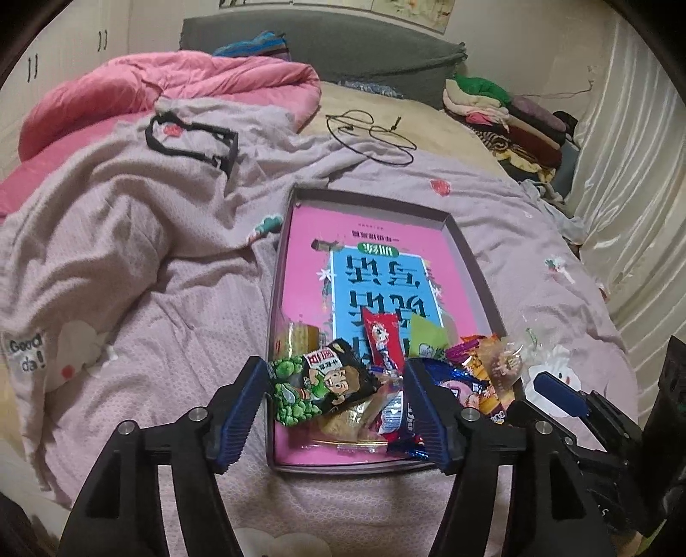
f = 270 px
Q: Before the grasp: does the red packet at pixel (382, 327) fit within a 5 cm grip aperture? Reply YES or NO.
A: YES
